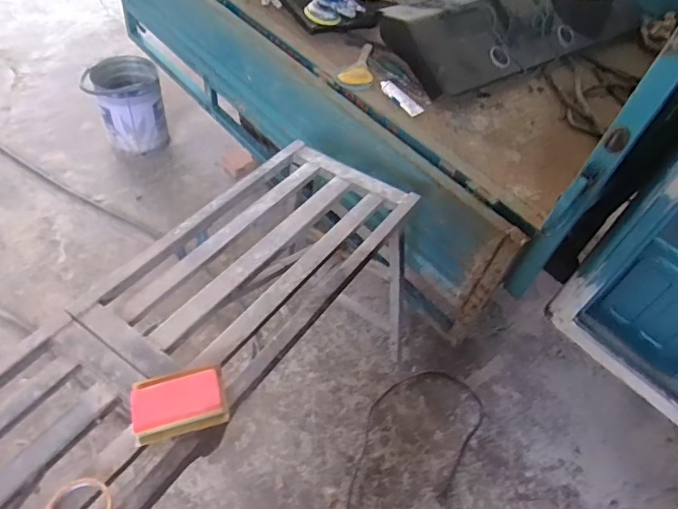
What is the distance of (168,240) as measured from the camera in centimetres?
104.5

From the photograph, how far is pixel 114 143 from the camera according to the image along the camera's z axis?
2166mm

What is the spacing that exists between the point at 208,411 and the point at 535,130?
1155 millimetres

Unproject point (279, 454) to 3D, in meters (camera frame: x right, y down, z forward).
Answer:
(-0.174, 0.584, 1.469)

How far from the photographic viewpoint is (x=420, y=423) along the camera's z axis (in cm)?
156.7

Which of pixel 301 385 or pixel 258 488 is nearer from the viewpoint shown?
pixel 258 488

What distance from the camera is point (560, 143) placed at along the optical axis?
1382 millimetres

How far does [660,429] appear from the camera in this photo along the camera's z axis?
5.525 feet

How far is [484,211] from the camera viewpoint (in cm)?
116.8

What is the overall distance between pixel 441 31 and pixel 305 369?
3.768ft

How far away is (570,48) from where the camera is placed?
1.647 meters

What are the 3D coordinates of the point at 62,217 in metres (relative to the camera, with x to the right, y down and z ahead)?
(-1.096, -0.145, 1.940)

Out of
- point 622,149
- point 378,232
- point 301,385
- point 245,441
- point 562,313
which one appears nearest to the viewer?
point 622,149

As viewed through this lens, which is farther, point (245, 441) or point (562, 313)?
point (245, 441)

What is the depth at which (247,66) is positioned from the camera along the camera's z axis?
1.741 m

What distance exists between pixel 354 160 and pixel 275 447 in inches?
35.06

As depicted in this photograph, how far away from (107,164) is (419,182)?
1.531 m

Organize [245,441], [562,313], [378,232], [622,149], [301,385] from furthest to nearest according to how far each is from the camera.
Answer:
[301,385], [245,441], [562,313], [378,232], [622,149]

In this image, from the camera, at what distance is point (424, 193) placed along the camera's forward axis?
128.9 centimetres

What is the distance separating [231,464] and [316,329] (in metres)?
0.500

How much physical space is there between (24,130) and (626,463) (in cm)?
275.1

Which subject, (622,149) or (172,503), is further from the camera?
(172,503)

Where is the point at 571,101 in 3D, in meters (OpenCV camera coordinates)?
(0.692, -0.456, 1.472)
